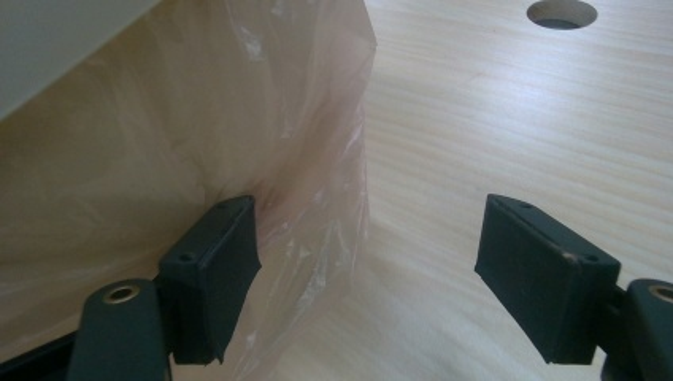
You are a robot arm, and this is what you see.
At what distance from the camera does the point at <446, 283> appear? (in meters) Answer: 0.161 m
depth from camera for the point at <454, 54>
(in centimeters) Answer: 26.2 cm
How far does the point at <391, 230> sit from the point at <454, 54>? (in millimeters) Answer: 161 mm
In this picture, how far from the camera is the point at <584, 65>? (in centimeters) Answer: 23.5 cm
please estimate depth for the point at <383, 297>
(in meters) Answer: 0.161 m
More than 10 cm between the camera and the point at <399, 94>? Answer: yes
